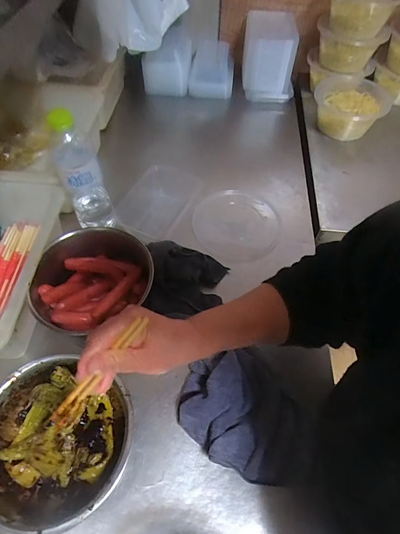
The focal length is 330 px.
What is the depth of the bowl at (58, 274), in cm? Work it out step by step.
Edges: (30, 282), (152, 282)
Physical size: about 18.3 cm
Size in pixels = 152 - 30 = 122 px
Distance = focal length * physical size / size in pixels = 330 * 18.3 / 122 = 49.5 cm
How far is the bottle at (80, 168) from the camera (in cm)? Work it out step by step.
Edges: (58, 108), (97, 227)
Physical size: about 19.7 cm
Size in pixels = sqrt((97 - 58)^2 + (227 - 108)^2) = 125 px
Distance = focal length * physical size / size in pixels = 330 * 19.7 / 125 = 52.0 cm
